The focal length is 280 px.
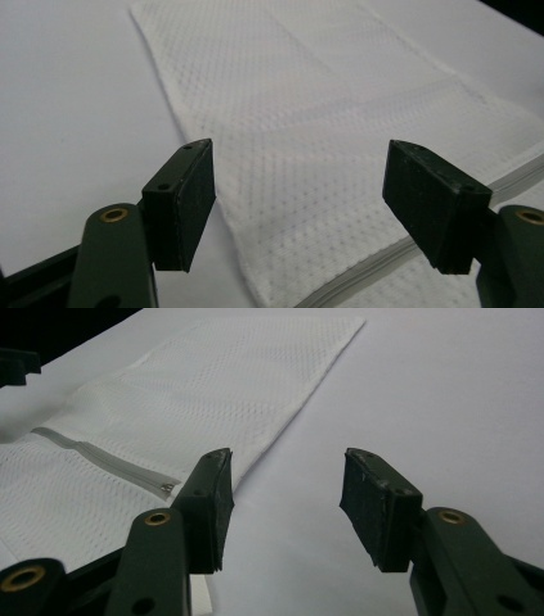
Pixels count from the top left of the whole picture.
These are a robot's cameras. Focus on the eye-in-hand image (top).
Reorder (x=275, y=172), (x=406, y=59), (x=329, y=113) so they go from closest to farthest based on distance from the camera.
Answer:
(x=275, y=172)
(x=329, y=113)
(x=406, y=59)

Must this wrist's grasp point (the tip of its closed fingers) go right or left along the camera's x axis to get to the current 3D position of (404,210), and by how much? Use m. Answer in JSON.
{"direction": "right", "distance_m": 0.035}

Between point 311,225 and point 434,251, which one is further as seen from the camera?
point 311,225

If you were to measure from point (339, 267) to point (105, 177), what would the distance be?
0.455 feet

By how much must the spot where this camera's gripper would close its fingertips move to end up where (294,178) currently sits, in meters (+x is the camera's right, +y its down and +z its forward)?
(0.004, 0.008, 0.061)

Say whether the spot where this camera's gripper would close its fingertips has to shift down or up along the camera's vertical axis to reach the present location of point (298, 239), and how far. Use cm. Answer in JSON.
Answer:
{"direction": "down", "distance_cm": 3.9}

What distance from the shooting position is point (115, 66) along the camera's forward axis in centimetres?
21.7

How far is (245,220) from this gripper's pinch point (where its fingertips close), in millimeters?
54

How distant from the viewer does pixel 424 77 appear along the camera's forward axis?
28.5cm

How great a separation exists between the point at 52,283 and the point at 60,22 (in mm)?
268

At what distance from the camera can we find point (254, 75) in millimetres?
239

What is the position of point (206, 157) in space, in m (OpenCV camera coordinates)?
(-0.022, 0.001, 0.095)

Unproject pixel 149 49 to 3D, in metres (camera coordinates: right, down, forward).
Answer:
(-0.105, -0.090, 0.238)

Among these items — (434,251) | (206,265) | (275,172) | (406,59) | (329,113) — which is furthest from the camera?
(406,59)

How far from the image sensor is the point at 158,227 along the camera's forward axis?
0.07 metres

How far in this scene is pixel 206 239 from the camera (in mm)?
146

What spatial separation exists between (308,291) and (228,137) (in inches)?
4.14

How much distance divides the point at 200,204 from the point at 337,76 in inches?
8.21

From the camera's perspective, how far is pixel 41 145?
0.540ft

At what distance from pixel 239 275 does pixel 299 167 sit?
0.248 feet

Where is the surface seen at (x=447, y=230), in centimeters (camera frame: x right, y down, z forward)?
(4.7, 2.0, 7.4)

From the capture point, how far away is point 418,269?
6.11 inches

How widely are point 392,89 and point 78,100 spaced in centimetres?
25.7

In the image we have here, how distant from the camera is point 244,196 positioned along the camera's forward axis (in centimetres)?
16.1

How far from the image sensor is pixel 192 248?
0.08 m

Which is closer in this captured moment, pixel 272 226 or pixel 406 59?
pixel 272 226
